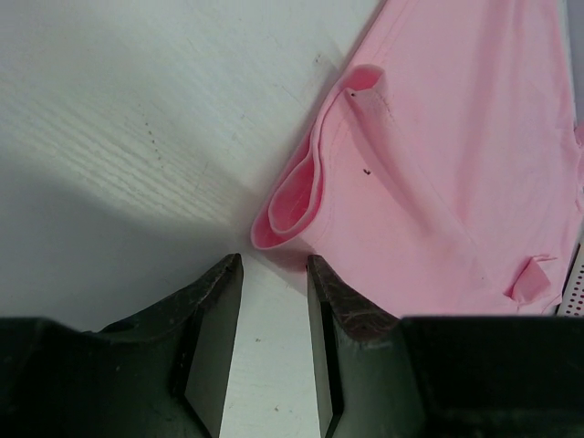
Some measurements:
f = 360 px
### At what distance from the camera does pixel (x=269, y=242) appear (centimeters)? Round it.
Approx. 15 centimeters.

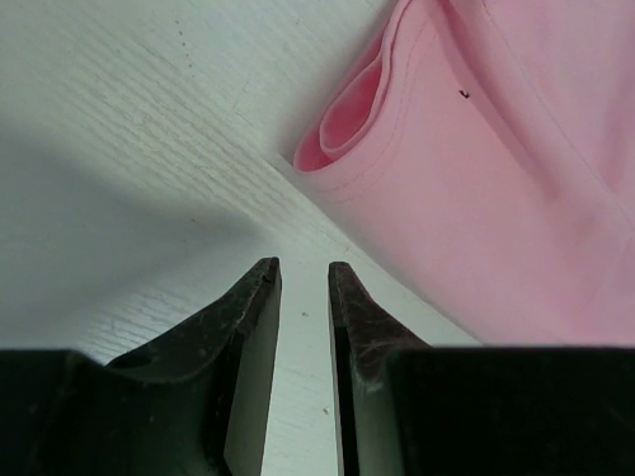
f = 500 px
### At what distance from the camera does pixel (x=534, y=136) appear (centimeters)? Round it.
Approx. 22 centimeters.

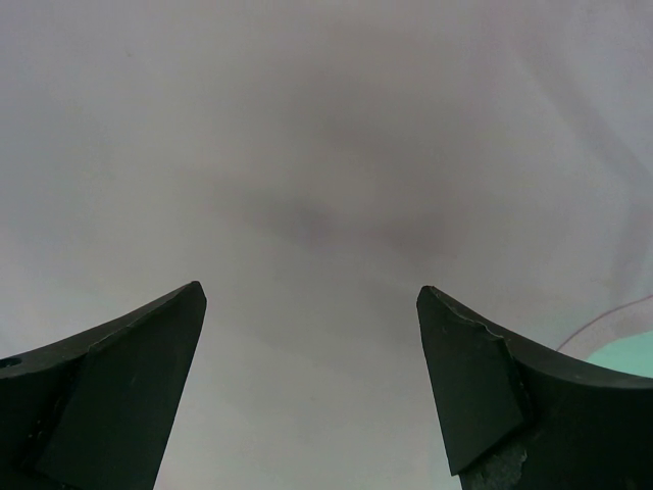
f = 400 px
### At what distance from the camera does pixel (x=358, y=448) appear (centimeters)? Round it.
Approx. 25 centimeters.

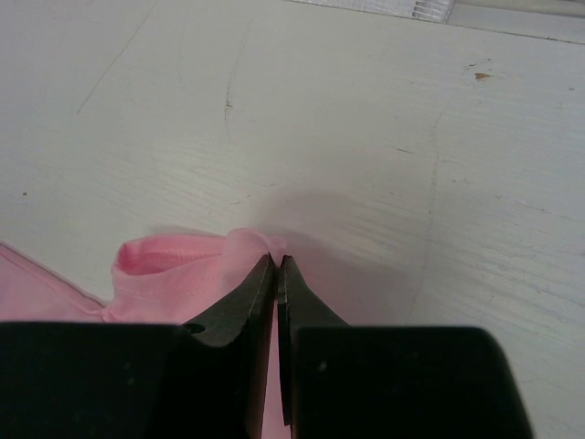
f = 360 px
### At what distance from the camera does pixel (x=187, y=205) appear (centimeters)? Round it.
Approx. 21 centimeters.

